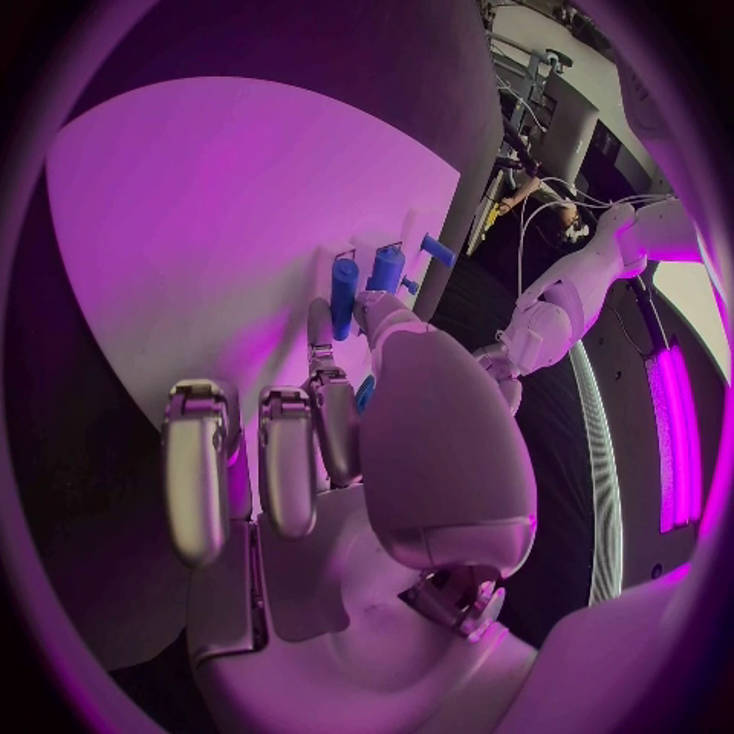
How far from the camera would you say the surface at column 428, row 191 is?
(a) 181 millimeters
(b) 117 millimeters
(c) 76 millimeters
(a)
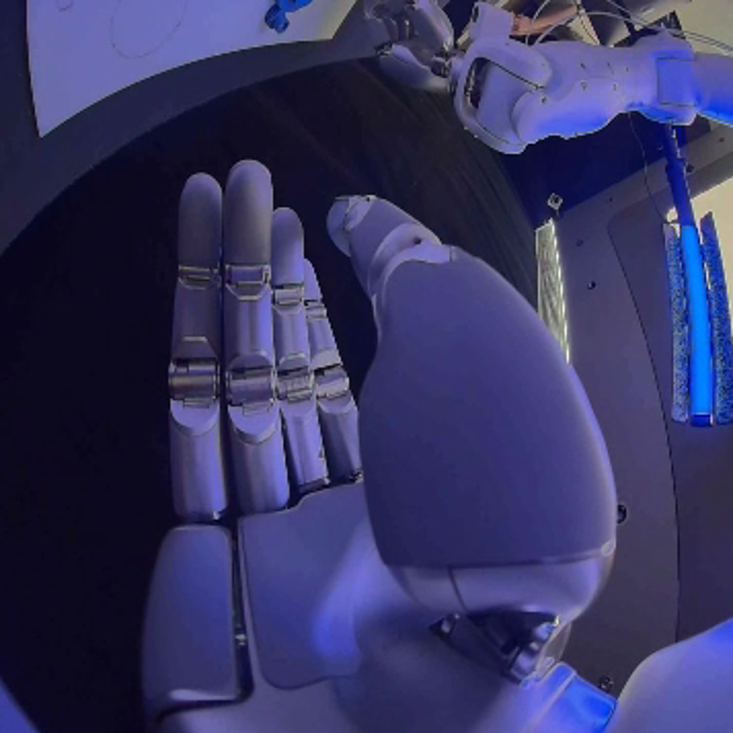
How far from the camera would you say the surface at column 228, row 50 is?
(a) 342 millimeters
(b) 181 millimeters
(b)
